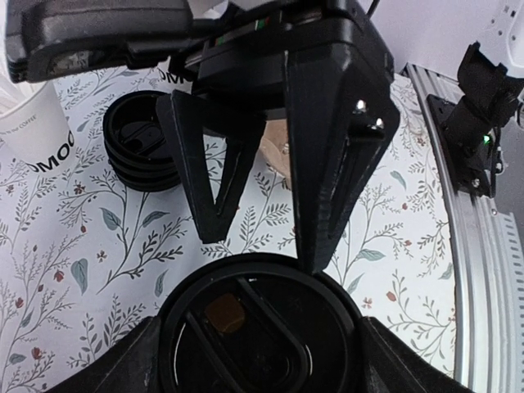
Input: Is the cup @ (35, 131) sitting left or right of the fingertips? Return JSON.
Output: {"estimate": "left"}
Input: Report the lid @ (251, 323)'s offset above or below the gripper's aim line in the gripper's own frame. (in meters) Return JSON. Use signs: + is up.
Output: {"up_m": 0.005}
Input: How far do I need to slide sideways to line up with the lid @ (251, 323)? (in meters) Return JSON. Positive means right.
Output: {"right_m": -0.003}
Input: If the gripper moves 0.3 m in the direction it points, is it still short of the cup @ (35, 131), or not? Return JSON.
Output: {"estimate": false}
